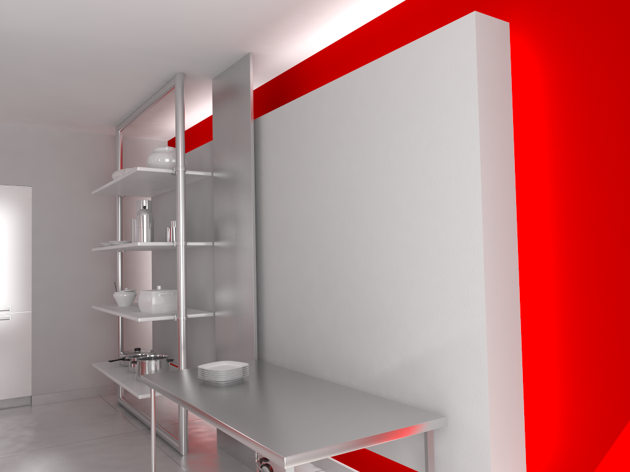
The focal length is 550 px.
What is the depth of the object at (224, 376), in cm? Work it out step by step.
Opposite edges: (198, 375), (244, 377)
True size ≈ 23.8 cm
Size in the image = √((244 - 198)² + (377 - 375)²) = 46 px
Depth = focal length · true size / size in the image = 550 · 23.8 / 46 = 284.6 cm
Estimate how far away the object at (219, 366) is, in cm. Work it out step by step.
Opposite edges: (198, 365), (248, 365)
True size ≈ 25.6 cm
Size in the image = 248 - 198 = 50 px
Depth = focal length · true size / size in the image = 550 · 25.6 / 50 = 281.6 cm
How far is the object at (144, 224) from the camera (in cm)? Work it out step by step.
Opposite edges: (144, 201), (144, 242)
True size ≈ 29.5 cm
Size in the image = 242 - 201 = 41 px
Depth = focal length · true size / size in the image = 550 · 29.5 / 41 = 395.7 cm
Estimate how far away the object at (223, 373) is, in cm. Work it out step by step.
Opposite edges: (198, 374), (248, 372)
True size ≈ 26.0 cm
Size in the image = √((248 - 198)² + (374 - 372)²) = 50 px
Depth = focal length · true size / size in the image = 550 · 26.0 / 50 = 286.0 cm
